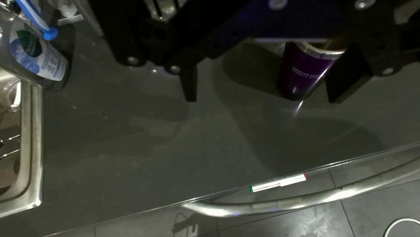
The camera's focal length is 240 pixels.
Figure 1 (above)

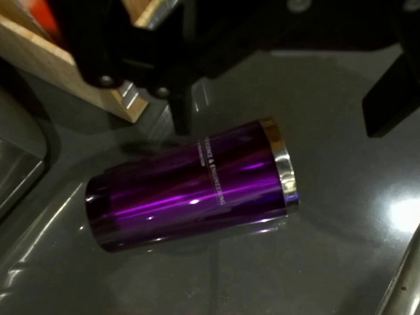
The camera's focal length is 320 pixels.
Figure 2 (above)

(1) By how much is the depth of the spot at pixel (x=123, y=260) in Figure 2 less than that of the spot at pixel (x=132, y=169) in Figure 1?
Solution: 3.2 inches
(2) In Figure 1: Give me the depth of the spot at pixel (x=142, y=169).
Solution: Around 12.0 inches
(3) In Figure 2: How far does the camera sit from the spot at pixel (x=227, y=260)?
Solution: Around 8.8 inches
